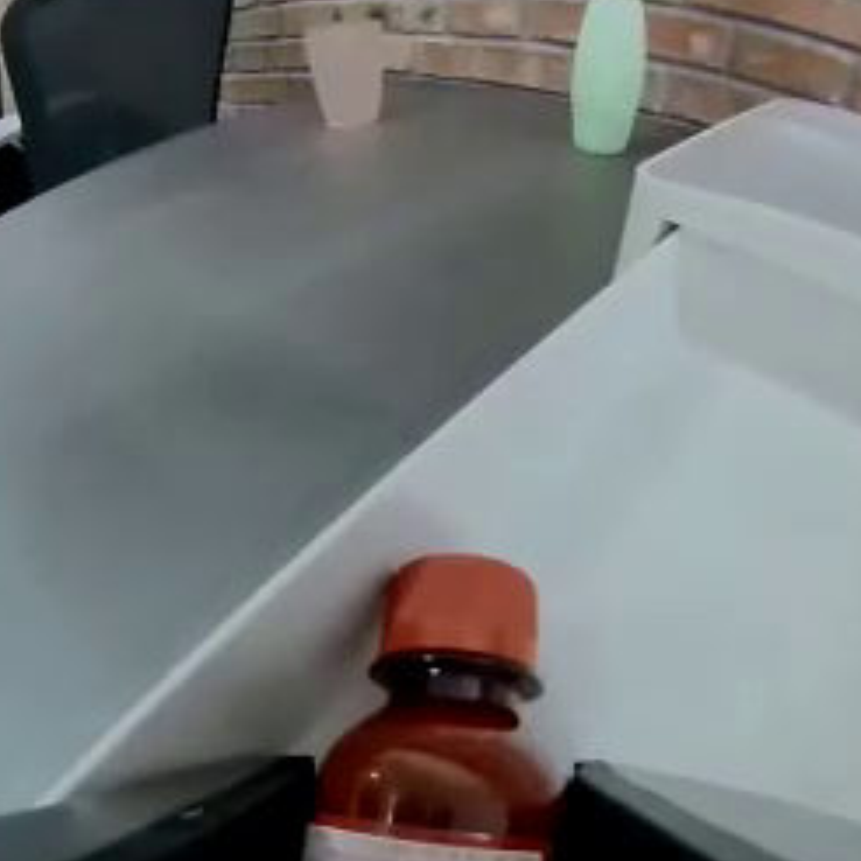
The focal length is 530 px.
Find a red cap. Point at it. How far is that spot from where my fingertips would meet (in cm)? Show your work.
Where the fingertips would meet: at (417, 753), depth ≈ 10.7 cm
Red cap: at (442, 600), depth ≈ 8.7 cm
Ahead = object depth - fingertip depth = 8.7 - 10.7 = -2.0 cm
Right of the fingertips ≈ 0.6 cm
Down from the fingertips ≈ -3.7 cm
Total distance = √(ahead² + right² + down²) = √((-2.0)² + 0.6² + (-3.7)²) = 4.2 cm
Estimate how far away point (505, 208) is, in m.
0.317
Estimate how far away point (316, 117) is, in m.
0.508
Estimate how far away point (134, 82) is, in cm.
57.9
